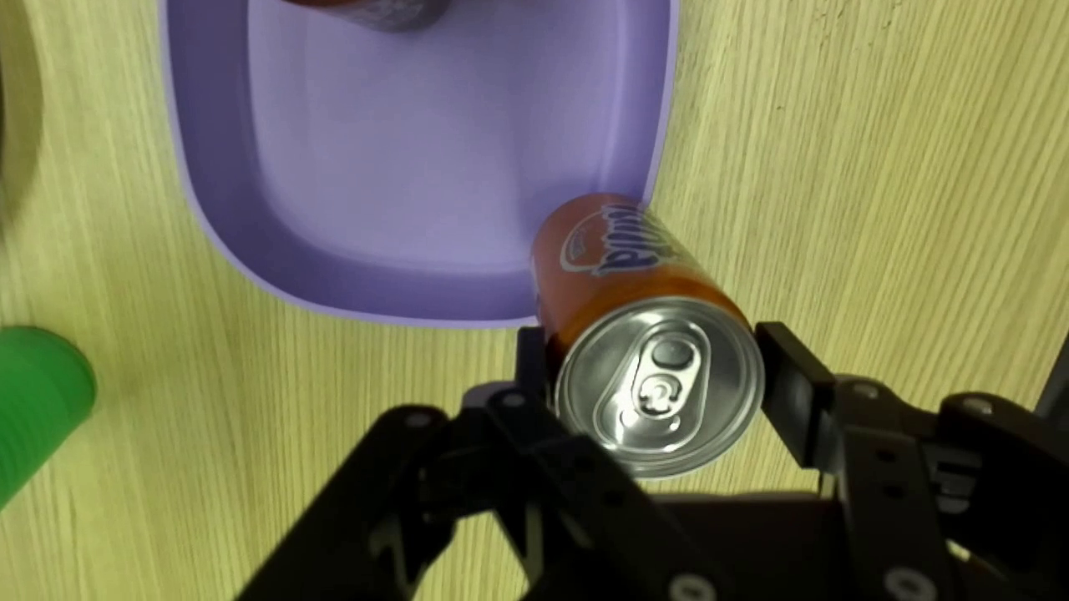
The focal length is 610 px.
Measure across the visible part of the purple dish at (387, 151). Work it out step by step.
True size ~ 18.0 cm
Opposite edges: (180, 163), (658, 163)
Size in the image = 658 - 180 = 478 px
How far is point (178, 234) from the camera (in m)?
0.28
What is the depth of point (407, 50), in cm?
24.7
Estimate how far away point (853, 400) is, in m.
0.12
